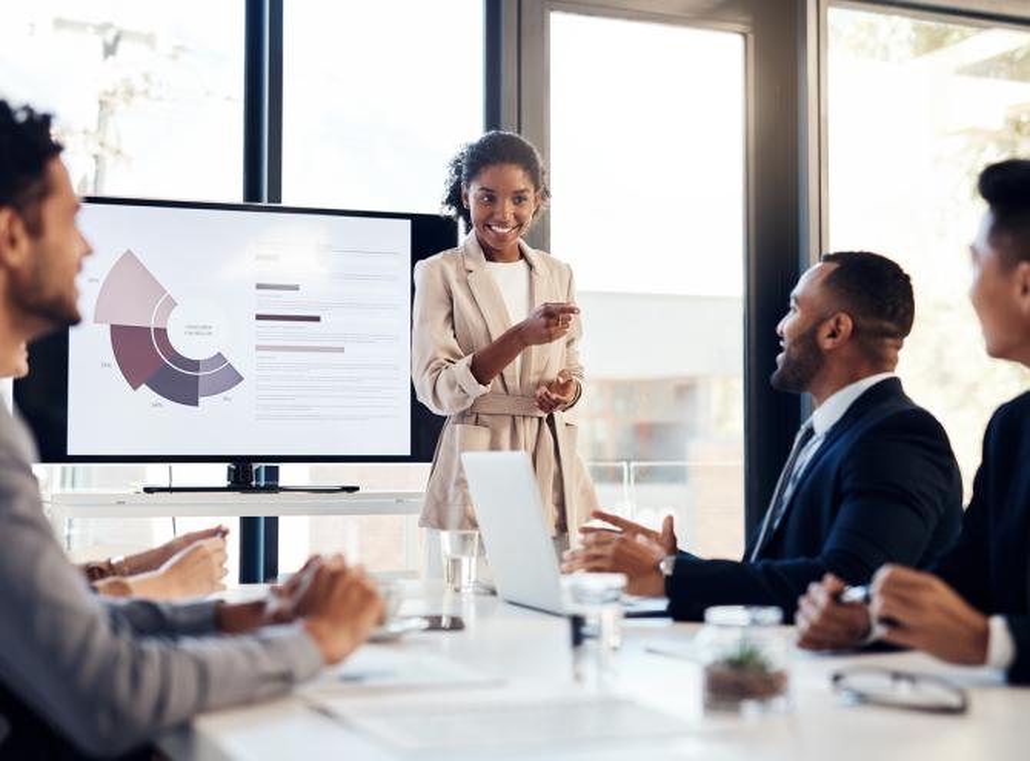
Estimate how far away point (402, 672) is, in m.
1.333
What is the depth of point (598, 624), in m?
1.438
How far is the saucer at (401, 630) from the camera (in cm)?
162.0
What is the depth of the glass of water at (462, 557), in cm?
212.9
